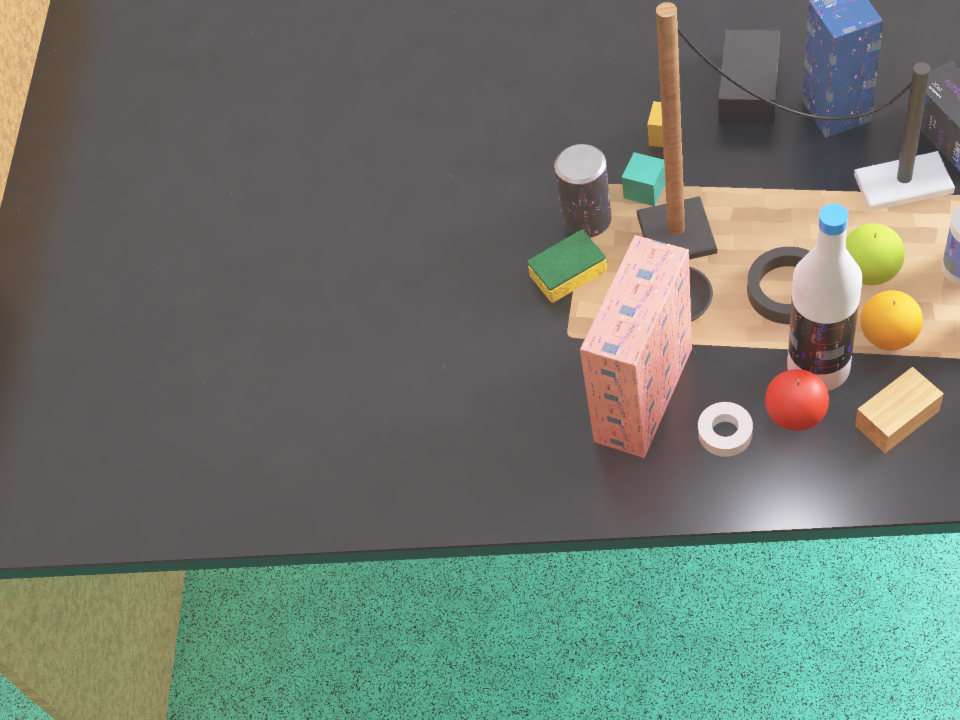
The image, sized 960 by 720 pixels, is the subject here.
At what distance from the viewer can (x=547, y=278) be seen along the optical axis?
1889 millimetres

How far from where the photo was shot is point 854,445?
5.701 feet

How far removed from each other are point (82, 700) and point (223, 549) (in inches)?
27.29

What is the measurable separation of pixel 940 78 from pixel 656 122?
0.38 m

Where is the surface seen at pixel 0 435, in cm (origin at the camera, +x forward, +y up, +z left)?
(191.9, -9.9, 62.9)

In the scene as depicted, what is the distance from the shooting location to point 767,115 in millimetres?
2003

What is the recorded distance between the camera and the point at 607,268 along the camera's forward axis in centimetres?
192.6

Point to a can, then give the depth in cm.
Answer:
(583, 189), 186.7 cm

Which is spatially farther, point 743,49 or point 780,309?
point 743,49

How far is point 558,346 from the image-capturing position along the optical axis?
1872 millimetres

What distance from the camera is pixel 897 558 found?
8.695 ft

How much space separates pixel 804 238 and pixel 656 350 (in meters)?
0.36

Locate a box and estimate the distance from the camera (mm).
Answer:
(841,62), 1876 mm

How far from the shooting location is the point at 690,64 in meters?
2.10

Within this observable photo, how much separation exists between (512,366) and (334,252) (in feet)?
1.05

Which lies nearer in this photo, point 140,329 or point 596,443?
point 596,443

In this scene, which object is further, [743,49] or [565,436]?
[743,49]

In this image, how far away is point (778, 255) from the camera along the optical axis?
1.87 m

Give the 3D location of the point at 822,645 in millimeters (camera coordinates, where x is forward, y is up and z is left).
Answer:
(2583, -504, -605)
